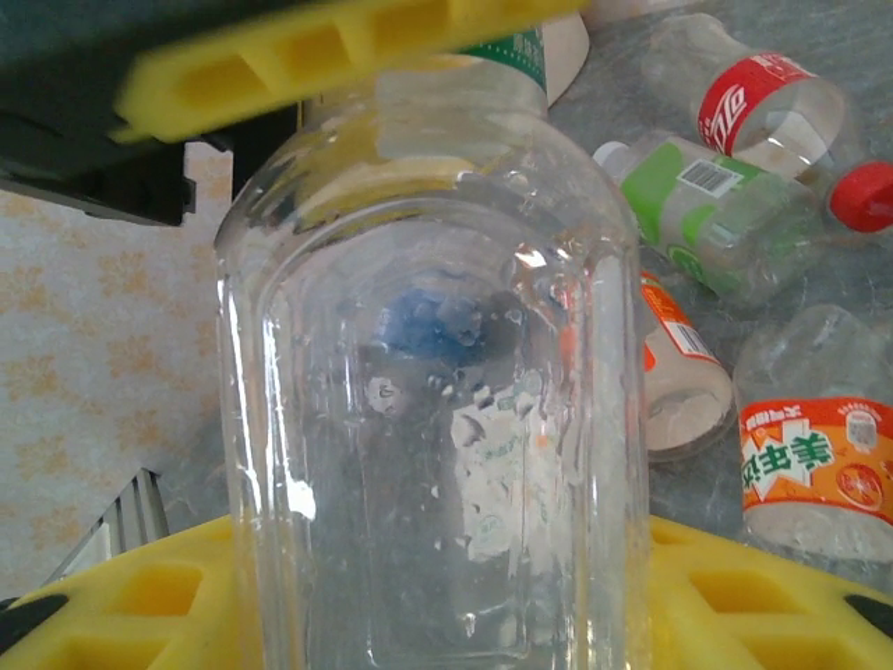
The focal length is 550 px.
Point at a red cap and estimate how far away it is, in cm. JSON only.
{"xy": [860, 201], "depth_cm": 24.6}
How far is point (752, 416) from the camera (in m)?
0.21
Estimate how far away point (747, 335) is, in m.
0.29
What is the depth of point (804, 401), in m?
0.20
